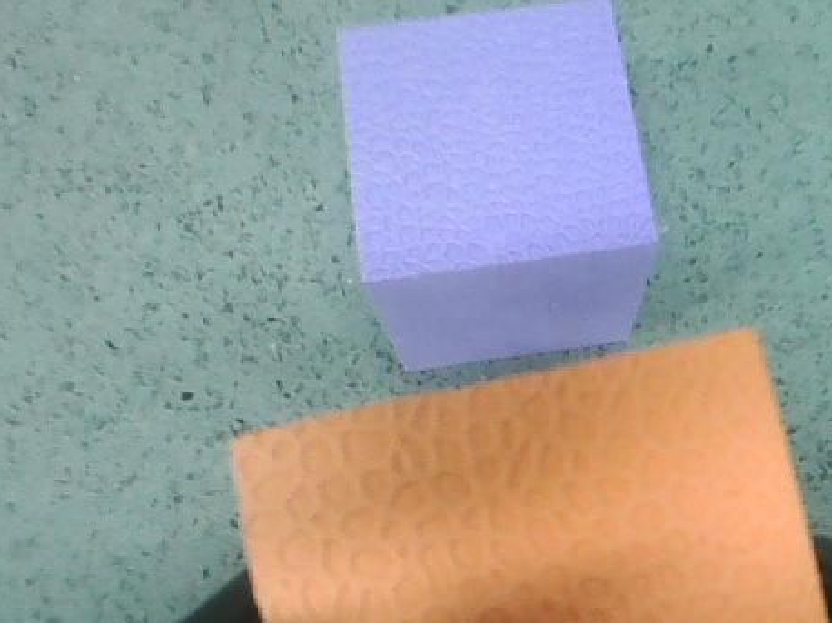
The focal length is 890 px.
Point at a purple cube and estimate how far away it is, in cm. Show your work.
Position in the image: (505, 233)
Endpoints: (354, 202), (642, 166)
Span in the image = √((642 - 354)² + (202 - 166)²) = 290 px
Physical span ≈ 5.8 cm
Distance from the camera = focal length · physical span / span in the image = 890 · 5.8 / 290 = 17.8 cm
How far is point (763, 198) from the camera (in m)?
0.24
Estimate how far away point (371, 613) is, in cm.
9.1
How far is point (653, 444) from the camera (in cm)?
9.6
